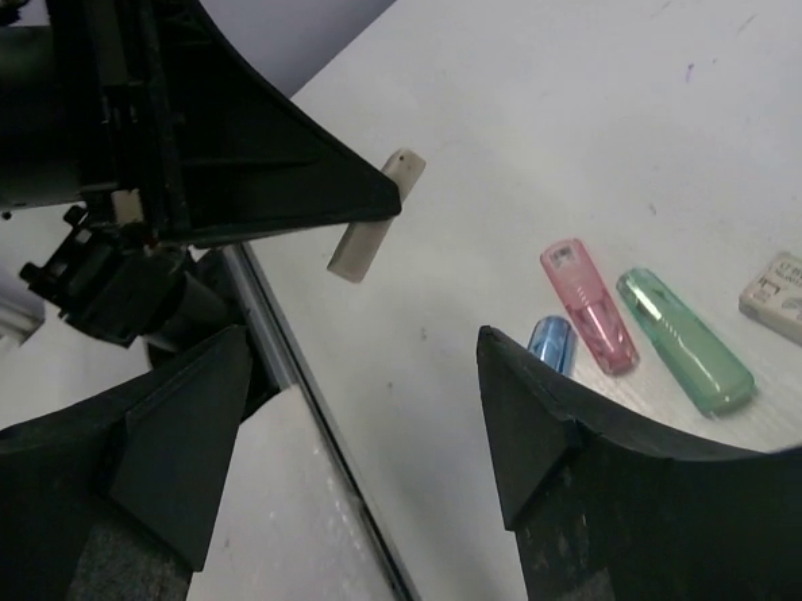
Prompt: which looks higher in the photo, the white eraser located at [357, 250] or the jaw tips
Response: the white eraser located at [357, 250]

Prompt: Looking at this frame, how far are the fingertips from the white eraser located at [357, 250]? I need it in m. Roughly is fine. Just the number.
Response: 0.06

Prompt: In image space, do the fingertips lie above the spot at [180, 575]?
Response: yes

